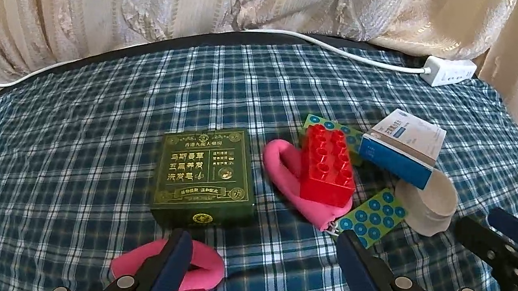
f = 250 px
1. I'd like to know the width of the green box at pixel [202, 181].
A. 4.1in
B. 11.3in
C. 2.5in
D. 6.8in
C
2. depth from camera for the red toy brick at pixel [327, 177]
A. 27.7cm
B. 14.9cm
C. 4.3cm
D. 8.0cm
B
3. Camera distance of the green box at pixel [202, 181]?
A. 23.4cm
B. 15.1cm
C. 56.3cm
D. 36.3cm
B
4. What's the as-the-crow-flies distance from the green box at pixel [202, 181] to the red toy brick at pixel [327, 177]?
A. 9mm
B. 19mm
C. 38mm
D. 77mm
D
